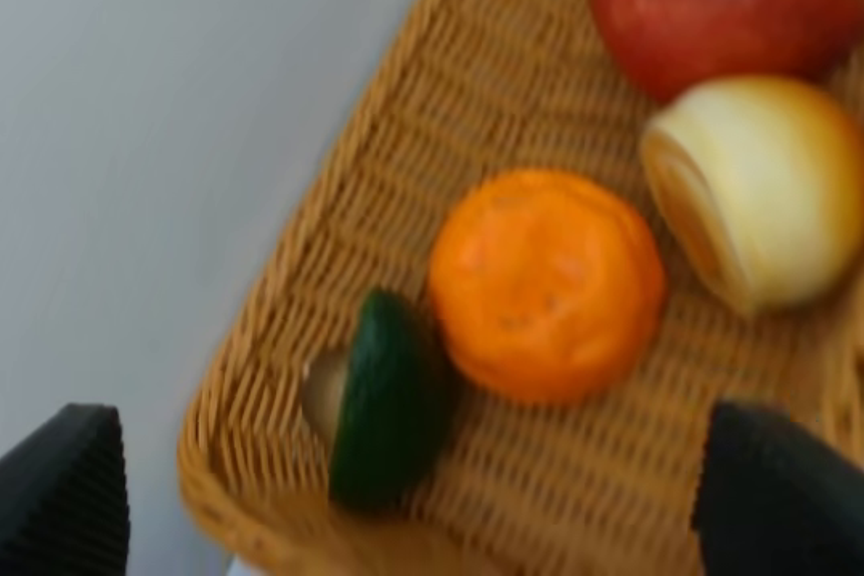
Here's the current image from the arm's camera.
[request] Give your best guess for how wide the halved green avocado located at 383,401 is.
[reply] 4.8 centimeters
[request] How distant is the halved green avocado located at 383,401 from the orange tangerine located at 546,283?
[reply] 5.8 centimeters
